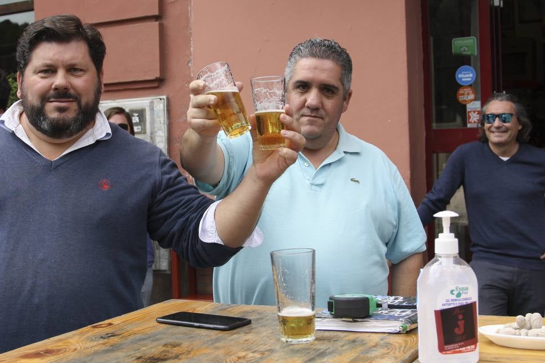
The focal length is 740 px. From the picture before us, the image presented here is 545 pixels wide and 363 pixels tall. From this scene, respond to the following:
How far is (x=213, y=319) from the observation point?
6.52 ft

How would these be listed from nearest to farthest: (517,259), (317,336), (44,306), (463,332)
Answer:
(463,332), (317,336), (44,306), (517,259)

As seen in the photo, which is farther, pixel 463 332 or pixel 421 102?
pixel 421 102

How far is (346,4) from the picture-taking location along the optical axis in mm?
4696

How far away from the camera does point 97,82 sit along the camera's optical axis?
2452mm

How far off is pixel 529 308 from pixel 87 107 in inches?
126

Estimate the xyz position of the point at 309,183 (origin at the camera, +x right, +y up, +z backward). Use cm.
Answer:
(13, -1, -263)

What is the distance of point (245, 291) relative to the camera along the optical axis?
2552 mm

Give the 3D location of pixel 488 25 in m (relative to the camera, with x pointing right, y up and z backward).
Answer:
(1.39, 1.00, -4.85)

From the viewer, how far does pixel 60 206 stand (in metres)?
2.24

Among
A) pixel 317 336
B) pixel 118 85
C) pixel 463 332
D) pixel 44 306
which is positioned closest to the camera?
pixel 463 332

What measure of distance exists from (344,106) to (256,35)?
7.38 ft

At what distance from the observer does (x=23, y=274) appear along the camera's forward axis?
217 centimetres

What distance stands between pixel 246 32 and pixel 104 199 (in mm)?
2941

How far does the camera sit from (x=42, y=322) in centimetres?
216

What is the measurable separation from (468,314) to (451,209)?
363 centimetres

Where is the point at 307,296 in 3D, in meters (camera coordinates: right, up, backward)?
(0.08, -0.27, -1.73)

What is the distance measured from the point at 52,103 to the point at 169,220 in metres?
0.52

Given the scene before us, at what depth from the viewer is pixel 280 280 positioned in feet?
5.69

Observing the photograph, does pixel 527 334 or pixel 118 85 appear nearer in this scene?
pixel 527 334

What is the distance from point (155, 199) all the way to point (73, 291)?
406 millimetres

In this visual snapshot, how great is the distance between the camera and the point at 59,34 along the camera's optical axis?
2337mm
